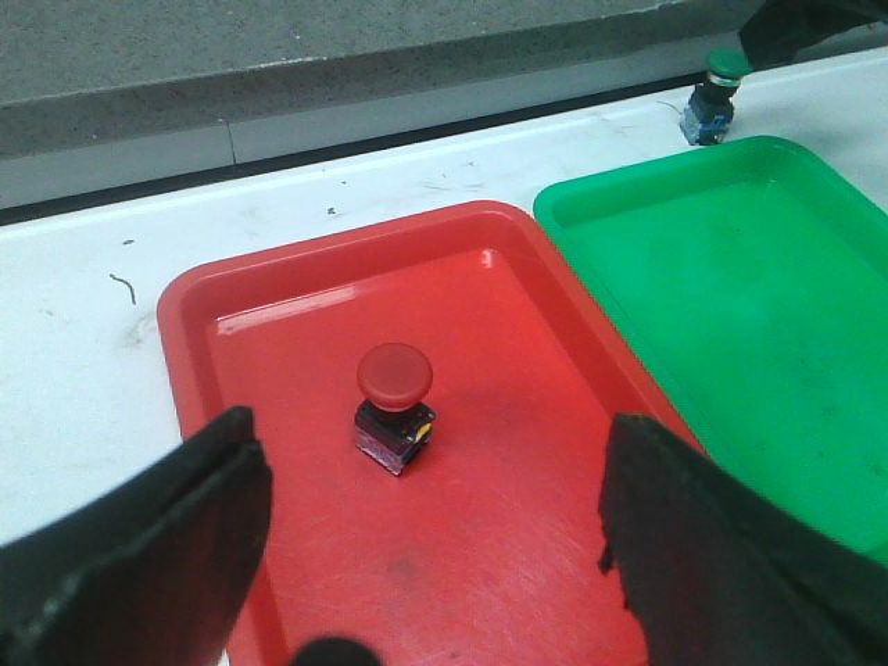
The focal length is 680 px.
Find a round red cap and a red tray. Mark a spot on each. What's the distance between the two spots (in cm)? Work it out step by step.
Round red cap: pixel (393, 371), depth ~ 34.0 cm
Red tray: pixel (458, 562), depth ~ 35.5 cm
Offset in the image plane ~ 10.6 cm
Depth offset = 35.5 - 34.0 = 1.5 cm
Distance = sqrt(offset in the image plane**2 + depth offset**2) = sqrt(10.6**2 + 1.5**2) = 10.7 cm
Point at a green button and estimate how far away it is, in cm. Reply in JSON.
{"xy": [726, 63], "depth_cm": 59.6}
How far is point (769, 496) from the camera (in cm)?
39.3
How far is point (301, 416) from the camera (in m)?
0.406
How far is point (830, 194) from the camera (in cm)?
56.0
